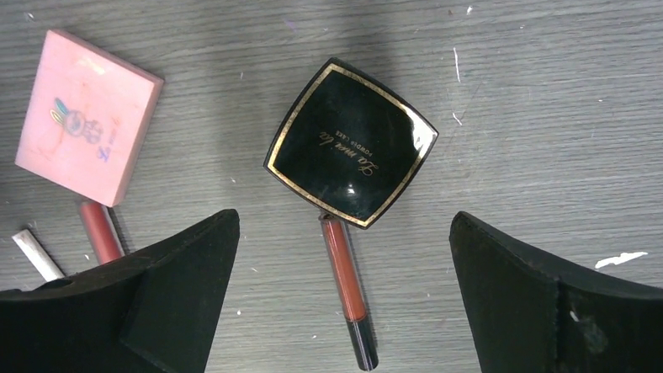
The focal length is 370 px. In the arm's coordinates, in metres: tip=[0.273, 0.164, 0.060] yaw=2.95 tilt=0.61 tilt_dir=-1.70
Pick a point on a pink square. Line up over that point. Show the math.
Pink square: pixel (87, 116)
Where the gripper would land: (344, 197)
Offset right in the picture ~ -0.126 m
Offset up in the picture ~ 0.038 m
Picture right, in the arm's axes = (cos(yaw), sin(yaw)) = (cos(2.95), sin(2.95)) = (-0.982, 0.190)
Picture up, in the arm's axes = (-sin(yaw), cos(yaw)) = (-0.190, -0.982)
Move = offset right * picture right + offset up * picture up = -0.126 * (-0.982, 0.190) + 0.038 * (-0.190, -0.982) = (0.117, -0.061) m
Goal = tip + move = (0.273, 0.164) + (0.117, -0.061) = (0.390, 0.103) m
Length of the move = sqrt(0.117**2 + (-0.061)**2) = 0.132 m
Lined up before moving (within 0.02 m)? 0.132 >= 0.02, so no
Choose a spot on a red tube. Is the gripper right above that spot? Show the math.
Red tube: pixel (343, 276)
Where the gripper would land: (344, 197)
Offset right in the picture ~ -0.002 m
Offset up in the picture ~ -0.053 m
Picture right, in the arm's axes = (cos(yaw), sin(yaw)) = (cos(2.95), sin(2.95)) = (-0.982, 0.190)
Picture up, in the arm's axes = (-sin(yaw), cos(yaw)) = (-0.190, -0.982)
Move = offset right * picture right + offset up * picture up = -0.002 * (-0.982, 0.190) + (-0.053) * (-0.190, -0.982) = (0.012, 0.052) m
Goal = tip + move = (0.273, 0.164) + (0.012, 0.052) = (0.285, 0.216) m
Length of the move = sqrt(0.012**2 + 0.052**2) = 0.053 m
Lined up (within 0.02 m)? 0.053 >= 0.02, so no
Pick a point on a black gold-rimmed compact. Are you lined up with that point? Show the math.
Black gold-rimmed compact: pixel (352, 141)
Where the gripper would land: (344, 197)
Offset right in the picture ~ 0.004 m
Offset up in the picture ~ 0.028 m
Picture right, in the arm's axes = (cos(yaw), sin(yaw)) = (cos(2.95), sin(2.95)) = (-0.982, 0.190)
Picture up, in the arm's axes = (-sin(yaw), cos(yaw)) = (-0.190, -0.982)
Move = offset right * picture right + offset up * picture up = 0.004 * (-0.982, 0.190) + 0.028 * (-0.190, -0.982) = (-0.009, -0.027) m
Goal = tip + move = (0.273, 0.164) + (-0.009, -0.027) = (0.264, 0.137) m
Length of the move = sqrt((-0.009)**2 + (-0.027)**2) = 0.028 m
Lined up (within 0.02 m)? 0.028 >= 0.02, so no
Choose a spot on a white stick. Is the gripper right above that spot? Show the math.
White stick: pixel (34, 256)
Where the gripper would land: (344, 197)
Offset right in the picture ~ -0.179 m
Offset up in the picture ~ -0.043 m
Picture right, in the arm's axes = (cos(yaw), sin(yaw)) = (cos(2.95), sin(2.95)) = (-0.982, 0.190)
Picture up, in the arm's axes = (-sin(yaw), cos(yaw)) = (-0.190, -0.982)
Move = offset right * picture right + offset up * picture up = -0.179 * (-0.982, 0.190) + (-0.043) * (-0.190, -0.982) = (0.184, 0.008) m
Goal = tip + move = (0.273, 0.164) + (0.184, 0.008) = (0.457, 0.172) m
Length of the move = sqrt(0.184**2 + 0.008**2) = 0.184 m
Lined up (within 0.02 m)? 0.184 >= 0.02, so no
